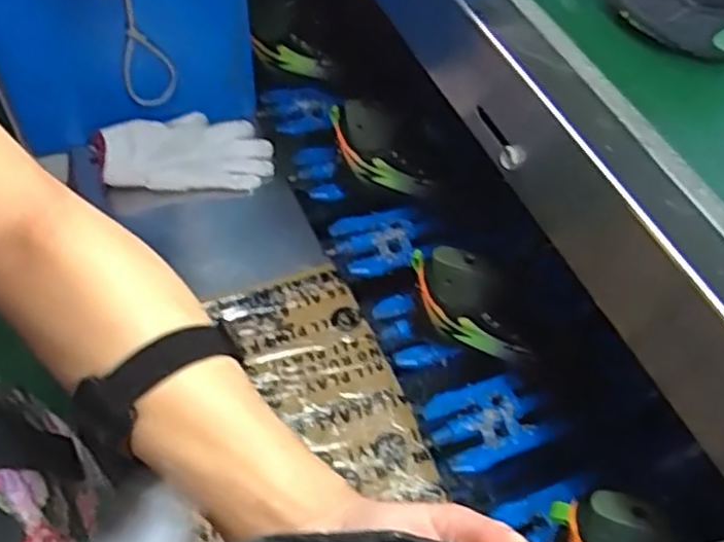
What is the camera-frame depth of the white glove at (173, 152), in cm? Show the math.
Opposite edges: (95, 152), (273, 152)
True span across the line of sight ≈ 21.9 cm
Span in pixels = 273 - 95 = 178 px
Focal length ≈ 690 px
Depth = focal length · true span / span in pixels = 690 · 21.9 / 178 = 84.9 cm
